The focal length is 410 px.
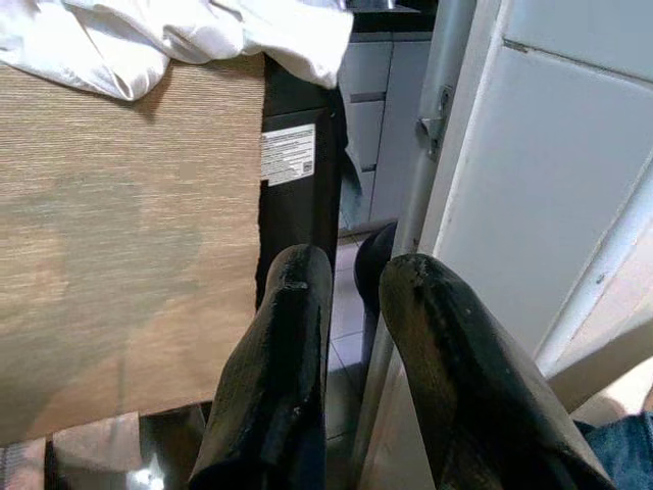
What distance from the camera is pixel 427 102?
33.4 cm

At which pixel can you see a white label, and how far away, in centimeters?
[286, 154], 34.5 centimeters

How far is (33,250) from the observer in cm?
28.8

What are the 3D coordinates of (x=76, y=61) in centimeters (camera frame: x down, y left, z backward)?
(-10.0, 14.3, -23.2)

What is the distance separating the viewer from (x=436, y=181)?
343mm

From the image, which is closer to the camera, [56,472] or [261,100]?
[261,100]

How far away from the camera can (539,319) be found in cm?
27.3

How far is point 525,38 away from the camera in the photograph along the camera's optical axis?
25.2 cm

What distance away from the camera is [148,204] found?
30.0 centimetres

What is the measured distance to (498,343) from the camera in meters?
0.065

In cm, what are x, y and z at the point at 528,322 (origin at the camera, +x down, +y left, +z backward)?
(5.8, -13.9, -28.2)

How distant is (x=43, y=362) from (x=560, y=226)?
1.337 ft

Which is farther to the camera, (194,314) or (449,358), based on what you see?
(194,314)

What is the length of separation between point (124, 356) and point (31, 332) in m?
0.076

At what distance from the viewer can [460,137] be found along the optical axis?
311mm

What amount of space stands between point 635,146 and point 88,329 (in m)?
0.396

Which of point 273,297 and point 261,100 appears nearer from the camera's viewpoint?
point 273,297

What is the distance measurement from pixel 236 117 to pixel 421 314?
0.258m
